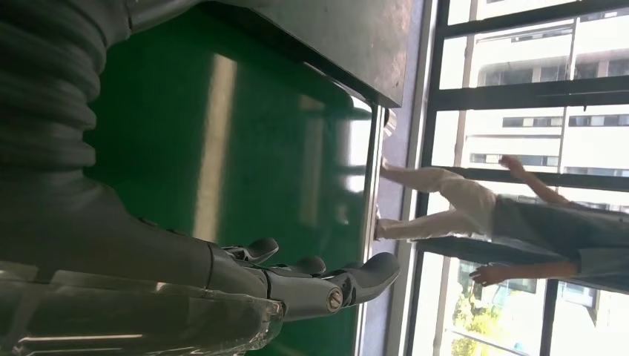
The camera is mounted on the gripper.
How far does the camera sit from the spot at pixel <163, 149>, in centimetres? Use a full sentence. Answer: Seen from the camera, the spot at pixel <163, 149> lies at a depth of 36.2 centimetres.
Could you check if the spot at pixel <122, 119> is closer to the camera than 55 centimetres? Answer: Yep.
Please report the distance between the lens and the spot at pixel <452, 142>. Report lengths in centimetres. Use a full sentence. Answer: The z-distance from the camera to the spot at pixel <452, 142> is 256.6 centimetres.
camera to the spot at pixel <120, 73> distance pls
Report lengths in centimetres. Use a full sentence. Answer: The camera is separated from the spot at pixel <120, 73> by 31.9 centimetres.
